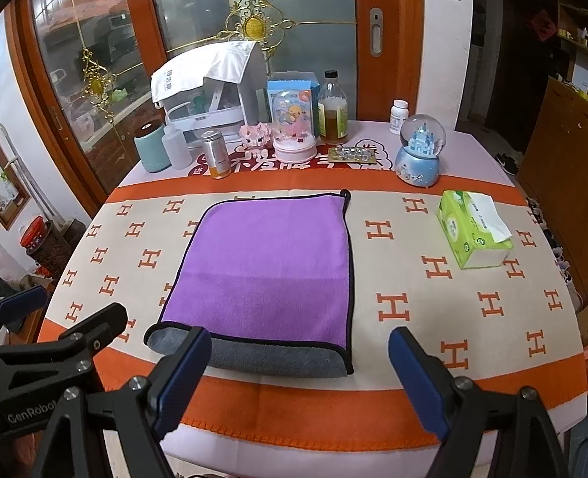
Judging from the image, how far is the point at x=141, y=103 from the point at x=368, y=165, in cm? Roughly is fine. around 90cm
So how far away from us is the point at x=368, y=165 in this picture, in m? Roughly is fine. around 0.58m
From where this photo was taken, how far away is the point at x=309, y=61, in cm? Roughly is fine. around 67cm
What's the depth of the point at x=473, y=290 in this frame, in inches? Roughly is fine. around 13in
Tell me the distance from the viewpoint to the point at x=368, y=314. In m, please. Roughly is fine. around 0.34m
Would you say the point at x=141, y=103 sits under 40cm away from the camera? nope
